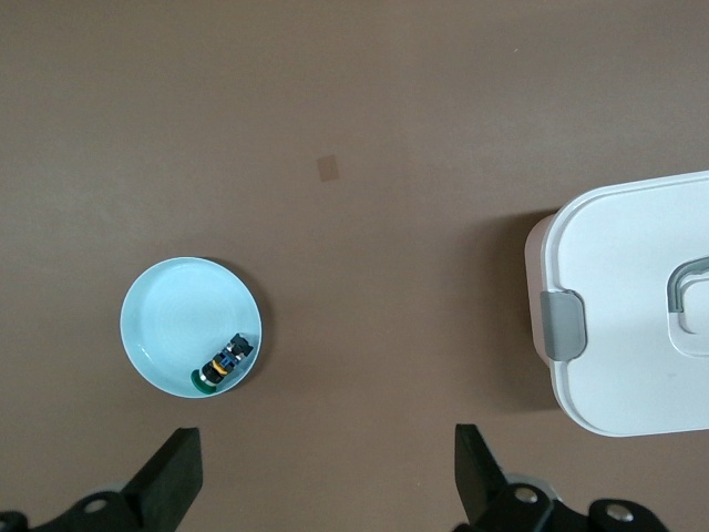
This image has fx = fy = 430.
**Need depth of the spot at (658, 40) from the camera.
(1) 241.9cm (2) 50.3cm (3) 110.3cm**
2

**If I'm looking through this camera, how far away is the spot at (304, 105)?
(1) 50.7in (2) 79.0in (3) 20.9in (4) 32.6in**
3

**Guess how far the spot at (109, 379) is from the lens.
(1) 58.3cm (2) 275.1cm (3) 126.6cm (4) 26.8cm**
1

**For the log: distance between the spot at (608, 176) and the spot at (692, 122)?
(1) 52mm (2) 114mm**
2

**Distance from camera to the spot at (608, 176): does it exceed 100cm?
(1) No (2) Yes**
1

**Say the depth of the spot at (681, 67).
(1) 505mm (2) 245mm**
1

